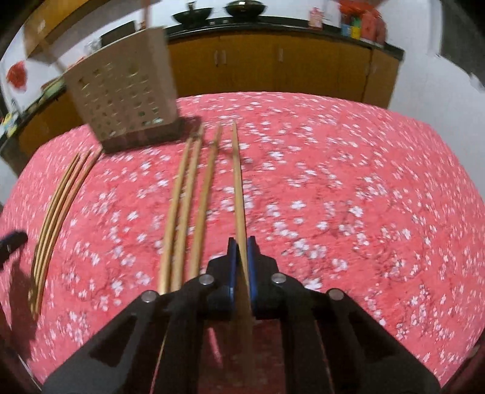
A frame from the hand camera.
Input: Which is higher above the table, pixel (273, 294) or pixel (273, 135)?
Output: pixel (273, 294)
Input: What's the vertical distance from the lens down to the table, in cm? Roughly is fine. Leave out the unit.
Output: 13
